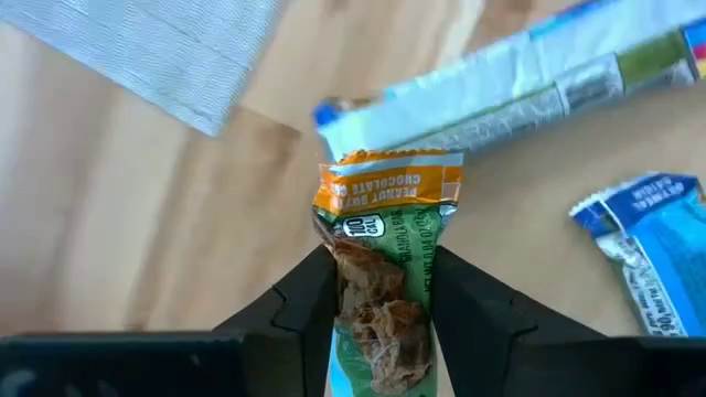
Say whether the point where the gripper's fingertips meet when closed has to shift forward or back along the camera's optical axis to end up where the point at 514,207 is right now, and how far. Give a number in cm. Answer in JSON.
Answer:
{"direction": "forward", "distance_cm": 2.7}

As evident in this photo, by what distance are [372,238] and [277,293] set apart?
1.12 inches

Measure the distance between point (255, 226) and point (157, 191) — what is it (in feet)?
0.143

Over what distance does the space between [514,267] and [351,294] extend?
8.0 cm

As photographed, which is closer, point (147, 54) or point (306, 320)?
point (306, 320)

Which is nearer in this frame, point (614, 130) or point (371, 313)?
point (371, 313)

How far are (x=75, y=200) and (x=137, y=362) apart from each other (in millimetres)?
152

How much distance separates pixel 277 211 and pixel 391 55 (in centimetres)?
7.4

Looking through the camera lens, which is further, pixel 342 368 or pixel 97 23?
pixel 97 23

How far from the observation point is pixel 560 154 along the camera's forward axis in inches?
5.21

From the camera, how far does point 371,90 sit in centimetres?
13.5

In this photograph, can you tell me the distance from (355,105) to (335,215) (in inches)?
2.19

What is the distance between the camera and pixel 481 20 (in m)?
0.129

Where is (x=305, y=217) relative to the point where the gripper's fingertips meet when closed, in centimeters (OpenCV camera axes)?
(-3.0, -1.3, 3.4)

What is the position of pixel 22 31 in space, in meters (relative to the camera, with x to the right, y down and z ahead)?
(-0.134, -0.069, 0.143)

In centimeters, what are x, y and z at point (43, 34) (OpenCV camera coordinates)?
(-12.6, -6.7, 14.3)

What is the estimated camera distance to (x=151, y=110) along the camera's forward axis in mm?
143

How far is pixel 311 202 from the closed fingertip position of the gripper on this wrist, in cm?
4.7

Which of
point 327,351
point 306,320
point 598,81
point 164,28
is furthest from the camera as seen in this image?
point 164,28

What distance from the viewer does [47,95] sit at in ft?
0.478

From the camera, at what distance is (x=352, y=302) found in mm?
91

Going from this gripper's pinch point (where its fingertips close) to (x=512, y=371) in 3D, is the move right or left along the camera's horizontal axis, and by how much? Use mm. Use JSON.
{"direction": "right", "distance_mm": 18}

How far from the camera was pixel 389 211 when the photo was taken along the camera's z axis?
0.091 m

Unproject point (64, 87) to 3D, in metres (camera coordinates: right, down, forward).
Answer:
(-0.119, -0.047, 0.145)

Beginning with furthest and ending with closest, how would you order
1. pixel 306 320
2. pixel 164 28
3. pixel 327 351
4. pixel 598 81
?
pixel 164 28, pixel 598 81, pixel 327 351, pixel 306 320

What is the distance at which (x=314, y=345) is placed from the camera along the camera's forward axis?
0.230ft

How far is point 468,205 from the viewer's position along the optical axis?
138 millimetres
